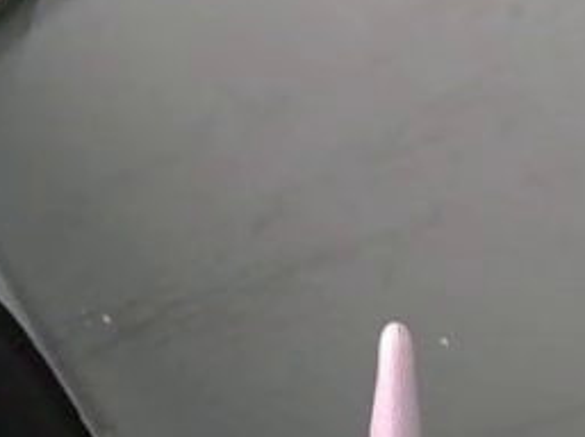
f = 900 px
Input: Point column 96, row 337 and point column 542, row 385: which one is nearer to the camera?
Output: Point column 542, row 385
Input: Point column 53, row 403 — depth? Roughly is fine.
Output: 93 centimeters
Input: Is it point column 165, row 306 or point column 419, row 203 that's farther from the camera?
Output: Point column 165, row 306
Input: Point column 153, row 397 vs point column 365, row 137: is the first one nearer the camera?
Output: No
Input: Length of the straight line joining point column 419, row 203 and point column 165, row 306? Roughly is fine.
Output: 29 centimeters
